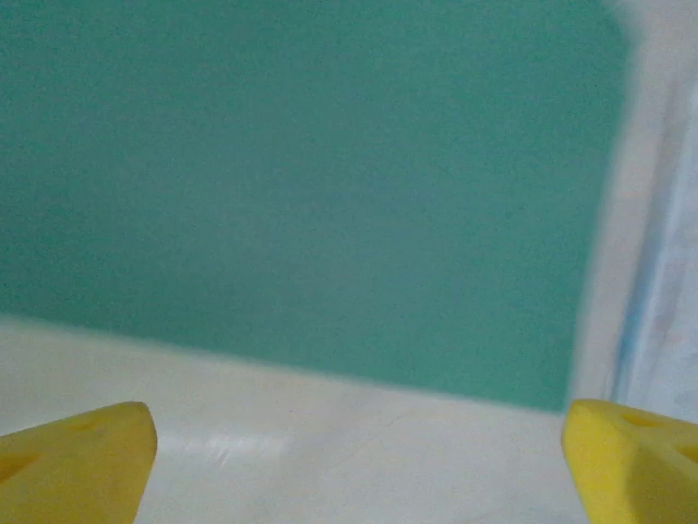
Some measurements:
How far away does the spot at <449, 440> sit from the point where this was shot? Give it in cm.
21.9 centimetres
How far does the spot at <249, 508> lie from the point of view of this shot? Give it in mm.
159 millimetres
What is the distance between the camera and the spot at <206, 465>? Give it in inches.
5.8 inches
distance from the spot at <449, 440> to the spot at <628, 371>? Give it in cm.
19.6 centimetres
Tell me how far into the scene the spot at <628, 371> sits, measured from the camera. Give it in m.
0.327 metres
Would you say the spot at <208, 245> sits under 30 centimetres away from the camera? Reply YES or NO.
YES
